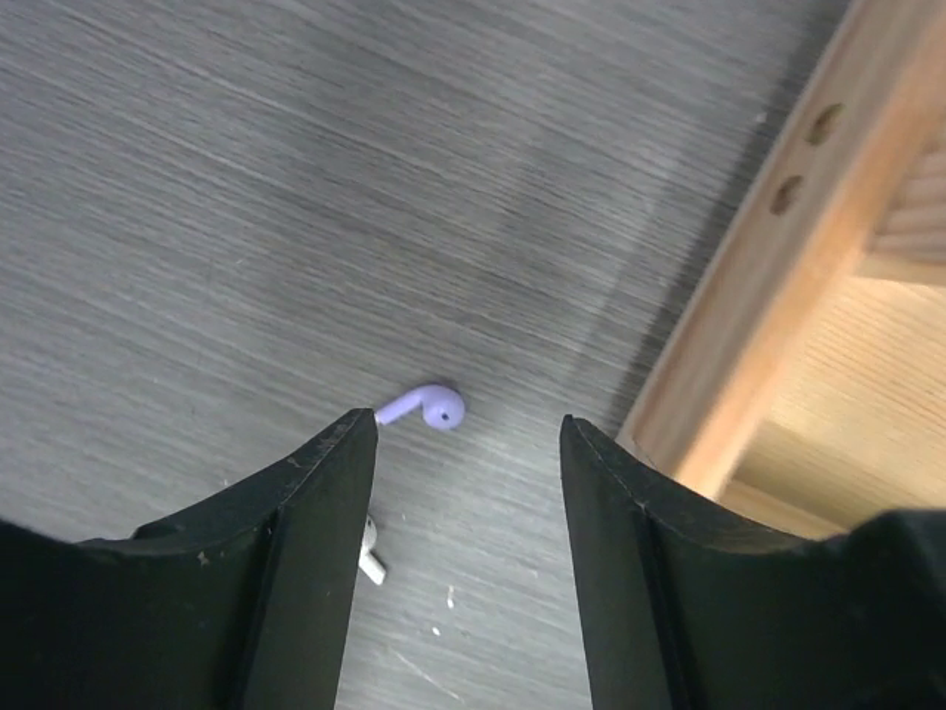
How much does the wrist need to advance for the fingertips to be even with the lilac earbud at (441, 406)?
3.5cm

